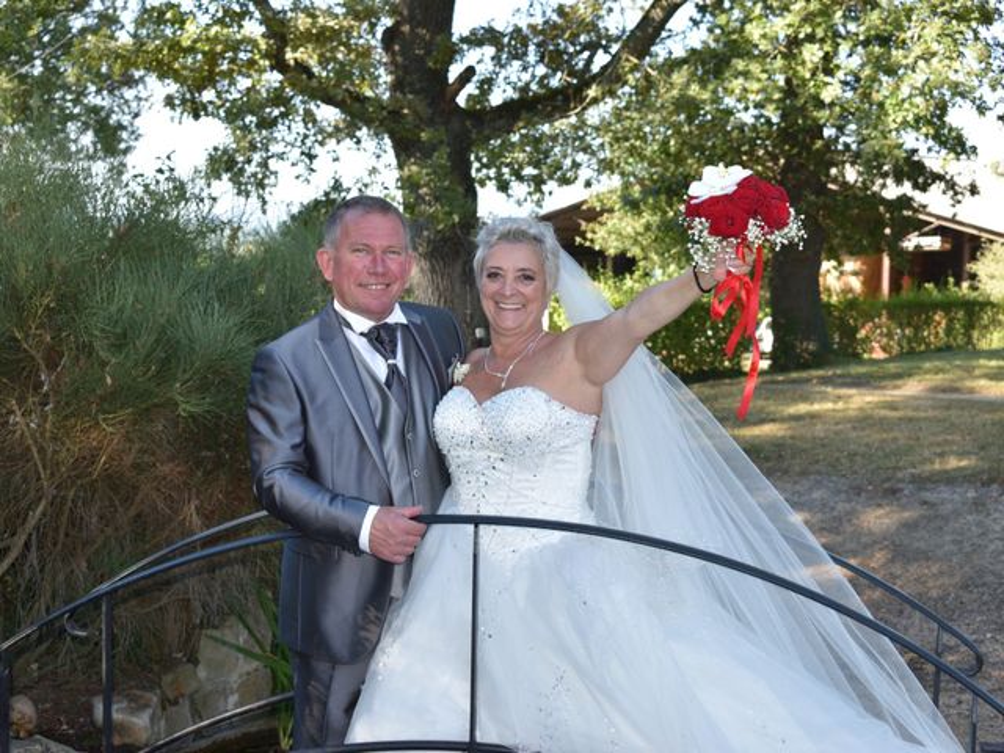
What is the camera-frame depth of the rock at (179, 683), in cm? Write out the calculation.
Edge pixels: (160, 692), (198, 672)
Actual size parallel to the image plane ~ 19.7 cm
Size in the image = sqrt((198 - 160)**2 + (692 - 672)**2) = 43 px
Focal length ~ 1220 px
Distance = focal length * actual size / size in the image = 1220 * 19.7 / 43 = 558.9 cm
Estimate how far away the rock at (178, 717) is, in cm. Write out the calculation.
Edge pixels: (188, 698), (164, 736)
Actual size parallel to the image plane ~ 20.5 cm
Size in the image = sqrt((188 - 164)**2 + (736 - 698)**2) = 45 px
Distance = focal length * actual size / size in the image = 1220 * 20.5 / 45 = 555.8 cm
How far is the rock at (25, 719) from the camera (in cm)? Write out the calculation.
Edge pixels: (22, 694), (24, 738)
Actual size parallel to the image plane ~ 18.5 cm
Size in the image = sqrt((24 - 22)**2 + (738 - 694)**2) = 44 px
Distance = focal length * actual size / size in the image = 1220 * 18.5 / 44 = 513.0 cm
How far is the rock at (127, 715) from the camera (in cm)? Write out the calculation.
Edge pixels: (92, 717), (162, 718)
Actual size parallel to the image plane ~ 30.6 cm
Size in the image = sqrt((162 - 92)**2 + (718 - 717)**2) = 70 px
Distance = focal length * actual size / size in the image = 1220 * 30.6 / 70 = 533.3 cm
